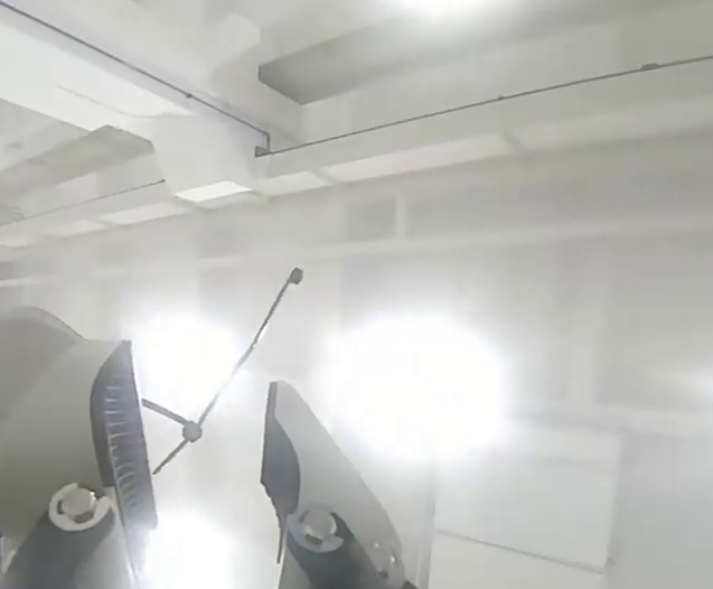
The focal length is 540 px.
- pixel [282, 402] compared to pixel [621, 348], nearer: Pixel [282, 402].
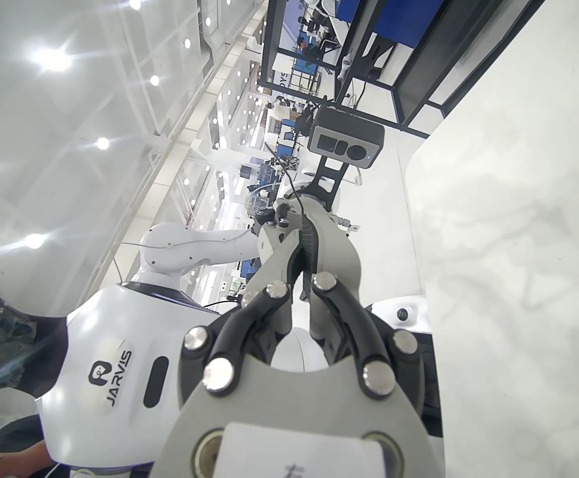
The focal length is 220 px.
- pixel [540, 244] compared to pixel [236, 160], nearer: Pixel [540, 244].
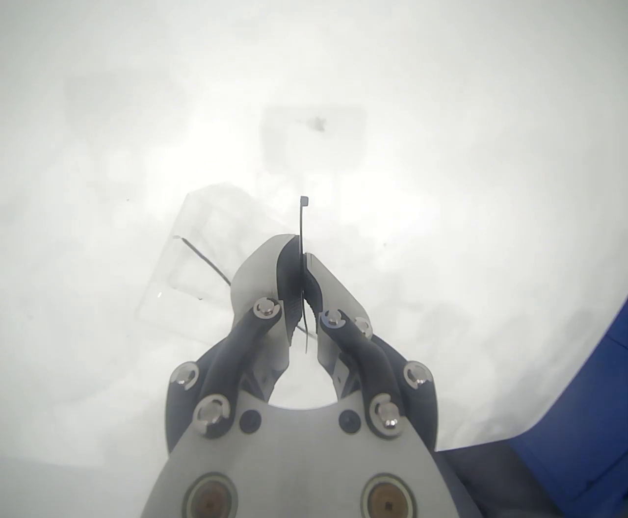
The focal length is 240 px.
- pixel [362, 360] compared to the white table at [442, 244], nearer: Pixel [362, 360].
